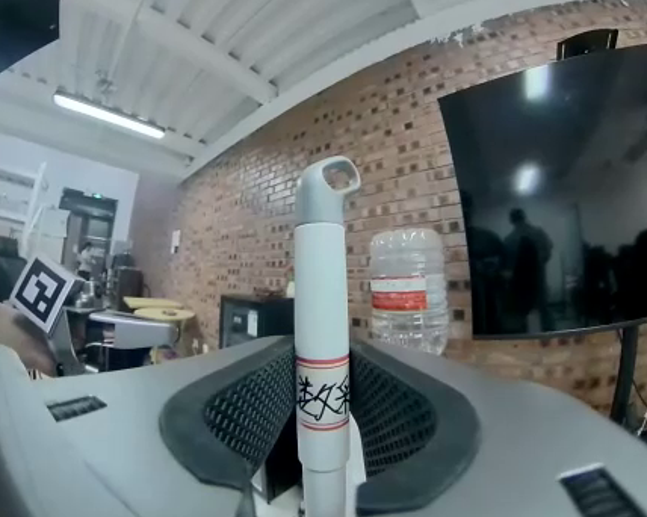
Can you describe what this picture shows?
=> A gripper with dark mesh-patterned fingers is around an upright white cylindrical object with a looped grey top, in a brick-walled room with a big screen, a clear plastic bottle and some furniture.
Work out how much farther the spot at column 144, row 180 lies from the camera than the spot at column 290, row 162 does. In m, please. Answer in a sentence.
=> Subtracting the depth of the spot at column 290, row 162 from that of the spot at column 144, row 180 gives 3.02 m.
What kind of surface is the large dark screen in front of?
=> The large dark screen is in front of a brick wall.
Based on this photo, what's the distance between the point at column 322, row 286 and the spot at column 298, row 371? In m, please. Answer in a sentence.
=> The Euclidean distance from the point at column 322, row 286 to the spot at column 298, row 371 measures 0.04 m.
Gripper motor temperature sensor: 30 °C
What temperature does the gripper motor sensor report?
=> The gripper motor sensor reports 30 °C.
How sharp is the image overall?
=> The image is somewhat soft, with little fine detail in the background.
